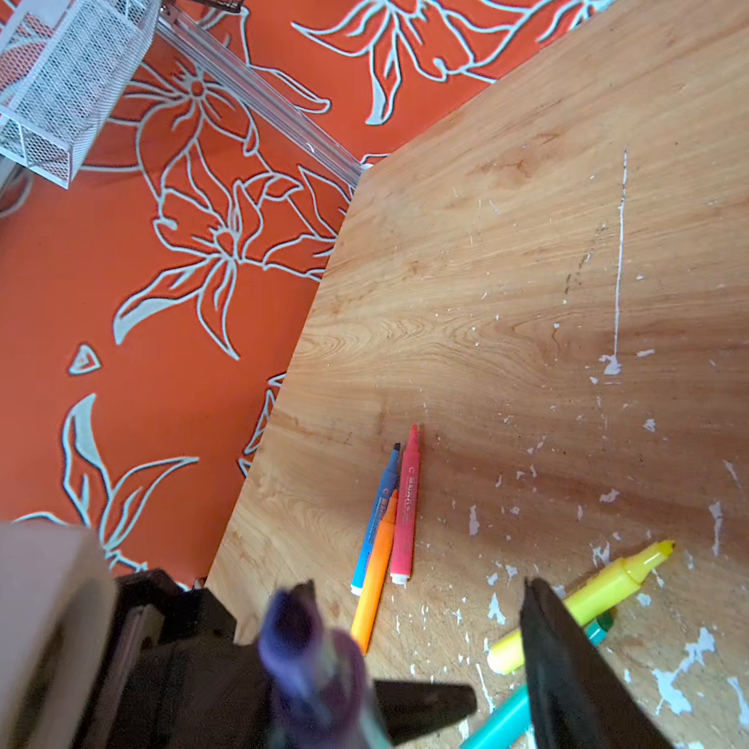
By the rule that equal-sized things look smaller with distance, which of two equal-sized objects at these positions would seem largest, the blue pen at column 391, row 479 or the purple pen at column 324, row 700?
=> the purple pen
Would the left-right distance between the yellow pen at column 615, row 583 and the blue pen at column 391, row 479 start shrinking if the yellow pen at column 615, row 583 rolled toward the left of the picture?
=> yes
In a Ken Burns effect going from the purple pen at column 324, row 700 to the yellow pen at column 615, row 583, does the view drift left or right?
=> right
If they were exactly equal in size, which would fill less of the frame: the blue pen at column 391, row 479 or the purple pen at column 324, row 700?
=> the blue pen
